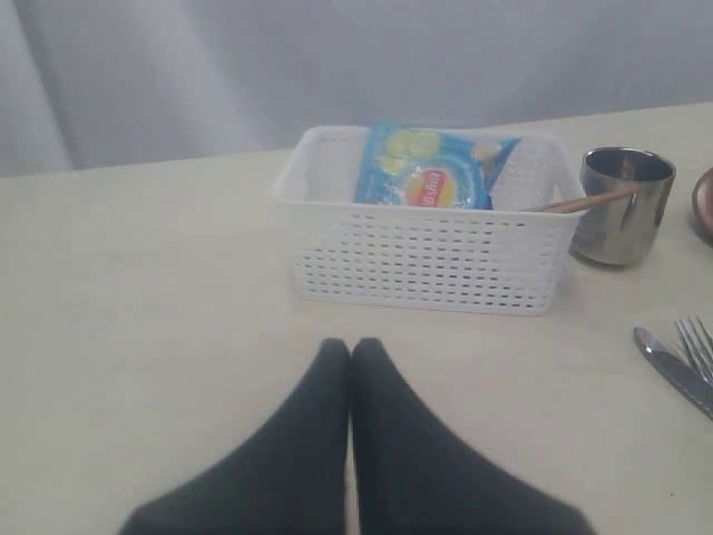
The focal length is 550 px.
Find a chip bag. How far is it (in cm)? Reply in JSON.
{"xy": [429, 167], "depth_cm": 45.4}
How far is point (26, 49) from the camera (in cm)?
59.3
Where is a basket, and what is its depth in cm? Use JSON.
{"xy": [422, 262], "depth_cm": 39.4}
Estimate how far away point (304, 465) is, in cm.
6.8
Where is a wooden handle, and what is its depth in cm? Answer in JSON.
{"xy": [574, 203], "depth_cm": 37.6}
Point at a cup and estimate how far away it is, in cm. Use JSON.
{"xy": [623, 205], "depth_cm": 41.2}
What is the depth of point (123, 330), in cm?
41.4
